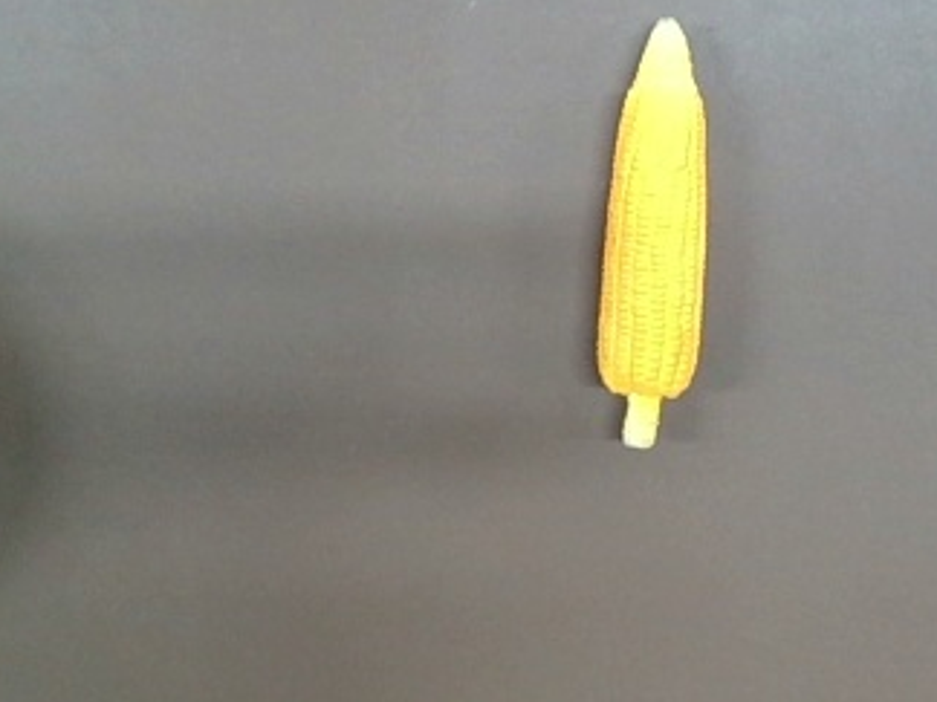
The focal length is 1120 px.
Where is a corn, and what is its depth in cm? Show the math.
Position in the image: (655, 209)
Edge pixels: (643, 447), (667, 20)
Apparent size = √((667 − 643)² + (447 − 20)²) = 428 px
Physical size ≈ 21.0 cm
Depth = focal length × physical size ÷ apparent size = 1120 × 21.0 ÷ 428 = 55.0 cm
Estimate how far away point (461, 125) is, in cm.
56.3
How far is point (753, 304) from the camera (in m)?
0.574
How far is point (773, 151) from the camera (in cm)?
55.6
